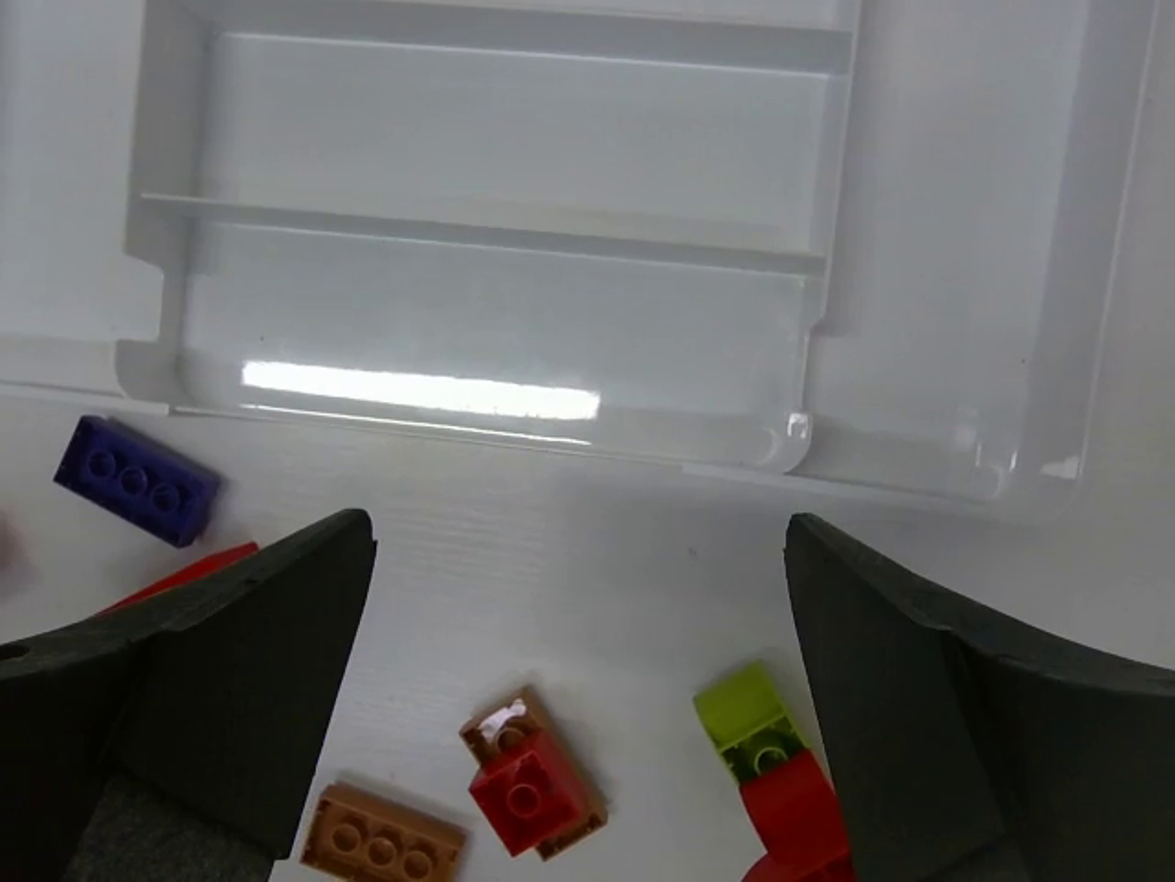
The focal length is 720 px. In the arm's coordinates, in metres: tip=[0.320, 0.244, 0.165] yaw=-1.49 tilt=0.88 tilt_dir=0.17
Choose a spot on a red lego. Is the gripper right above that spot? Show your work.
Red lego: at (533, 798)
Spot straight below the gripper: (631, 483)
Error right in the picture ≈ -0.035 m
Error up in the picture ≈ -0.120 m
Picture right, in the arm's axes = (cos(yaw), sin(yaw)) = (cos(-1.49), sin(-1.49)) = (0.081, -0.997)
Picture up, in the arm's axes = (-sin(yaw), cos(yaw)) = (0.997, 0.081)
Move = error right · picture right + error up · picture up = -0.035 · (0.081, -0.997) + (-0.120) · (0.997, 0.081) = (-0.122, 0.025) m
Target = tip + move = (0.320, 0.244) + (-0.122, 0.025) = (0.198, 0.269) m
Length of the move = √((-0.122)² + 0.025²) = 0.125 m
Lined up (within 0.02 m)? 0.125 ≥ 0.02, so no
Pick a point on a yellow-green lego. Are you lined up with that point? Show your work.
Yellow-green lego: at (744, 717)
Spot straight below the gripper: (631, 483)
Error right in the picture ≈ 0.045 m
Error up in the picture ≈ -0.089 m
Picture right, in the arm's axes = (cos(yaw), sin(yaw)) = (cos(-1.49), sin(-1.49)) = (0.081, -0.997)
Picture up, in the arm's axes = (-sin(yaw), cos(yaw)) = (0.997, 0.081)
Move = error right · picture right + error up · picture up = 0.045 · (0.081, -0.997) + (-0.089) · (0.997, 0.081) = (-0.085, -0.052) m
Target = tip + move = (0.320, 0.244) + (-0.085, -0.052) = (0.235, 0.192) m
Length of the move = √((-0.085)² + (-0.052)²) = 0.100 m
Lined up (within 0.02 m)? 0.100 ≥ 0.02, so no
